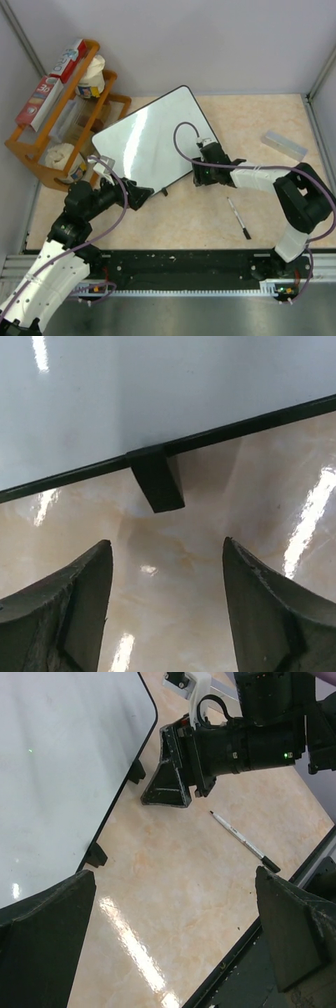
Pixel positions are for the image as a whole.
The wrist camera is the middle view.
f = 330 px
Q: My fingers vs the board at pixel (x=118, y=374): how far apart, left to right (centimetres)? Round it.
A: My estimate is 2 centimetres left.
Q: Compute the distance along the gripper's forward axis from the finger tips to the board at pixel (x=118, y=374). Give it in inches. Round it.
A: 2 inches ahead.
